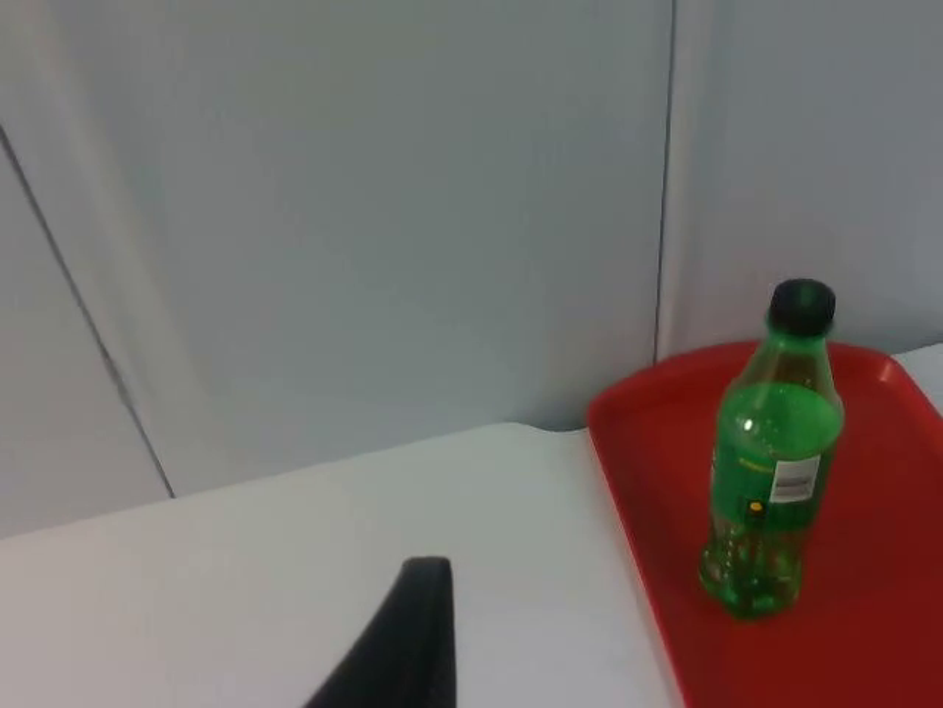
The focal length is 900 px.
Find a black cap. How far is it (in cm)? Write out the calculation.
Position in the image: (803, 303)
Opposite edges: (796, 336), (807, 279)
Span in the image = sqrt((807 - 796)^2 + (336 - 279)^2) = 58 px
True span: about 2.8 cm
Depth = focal length * true span / span in the image = 900 * 2.8 / 58 = 43.4 cm
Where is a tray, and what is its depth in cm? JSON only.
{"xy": [859, 642], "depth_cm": 56.1}
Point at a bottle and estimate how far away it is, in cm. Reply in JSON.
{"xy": [781, 419], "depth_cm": 47.0}
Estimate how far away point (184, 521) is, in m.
0.688
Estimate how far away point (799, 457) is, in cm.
47.3
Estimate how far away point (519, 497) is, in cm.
67.7
